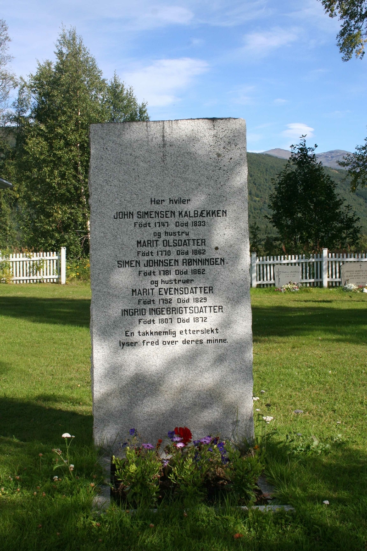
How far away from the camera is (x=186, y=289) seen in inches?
146

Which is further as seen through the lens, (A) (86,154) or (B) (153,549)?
(A) (86,154)

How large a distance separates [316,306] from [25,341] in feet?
26.9

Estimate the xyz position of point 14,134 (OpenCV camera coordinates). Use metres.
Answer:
(-13.14, -10.97, 36.94)

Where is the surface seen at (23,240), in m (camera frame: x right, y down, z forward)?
(-10.47, -2.29, 31.02)

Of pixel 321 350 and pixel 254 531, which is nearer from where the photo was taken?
pixel 254 531

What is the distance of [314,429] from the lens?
167 inches

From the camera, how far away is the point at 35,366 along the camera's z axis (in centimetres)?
650

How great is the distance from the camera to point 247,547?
253cm

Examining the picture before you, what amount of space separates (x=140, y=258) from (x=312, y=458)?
1981 millimetres

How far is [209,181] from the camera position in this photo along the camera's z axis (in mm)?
3736

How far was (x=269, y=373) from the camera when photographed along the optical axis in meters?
6.17

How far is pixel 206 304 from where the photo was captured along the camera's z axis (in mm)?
3707

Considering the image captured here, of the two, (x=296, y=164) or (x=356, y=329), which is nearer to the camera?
(x=356, y=329)

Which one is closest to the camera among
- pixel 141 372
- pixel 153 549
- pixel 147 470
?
pixel 153 549

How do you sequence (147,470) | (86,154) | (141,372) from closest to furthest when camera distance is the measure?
(147,470)
(141,372)
(86,154)

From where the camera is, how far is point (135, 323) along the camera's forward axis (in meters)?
3.68

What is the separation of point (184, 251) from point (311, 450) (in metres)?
1.82

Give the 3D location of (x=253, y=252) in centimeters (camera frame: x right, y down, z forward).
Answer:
(289, -94, 1959)

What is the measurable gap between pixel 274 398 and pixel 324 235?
18472 millimetres

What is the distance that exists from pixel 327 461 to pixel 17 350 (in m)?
5.33

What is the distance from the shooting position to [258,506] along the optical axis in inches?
115

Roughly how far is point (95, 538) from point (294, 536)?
110cm
